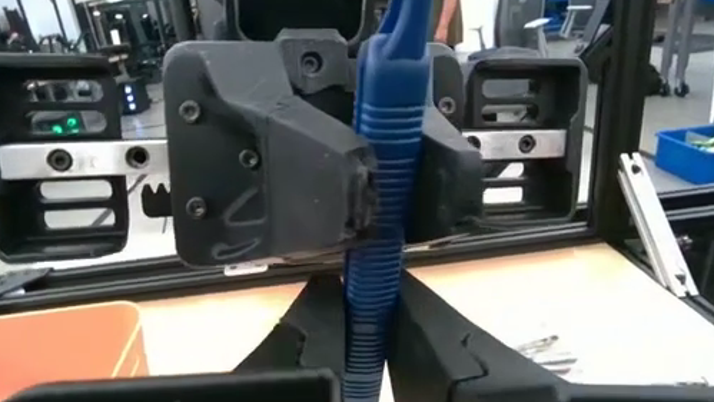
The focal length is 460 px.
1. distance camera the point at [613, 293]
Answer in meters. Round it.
Somewhere near 0.46 meters.
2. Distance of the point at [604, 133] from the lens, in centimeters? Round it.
Roughly 50 centimeters.
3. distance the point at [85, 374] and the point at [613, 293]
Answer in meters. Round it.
I get 0.49 meters.
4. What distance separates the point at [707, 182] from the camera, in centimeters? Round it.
About 242 centimeters.
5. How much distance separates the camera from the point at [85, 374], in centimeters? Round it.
Approximately 38 centimeters.
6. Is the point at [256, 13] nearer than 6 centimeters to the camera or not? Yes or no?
No
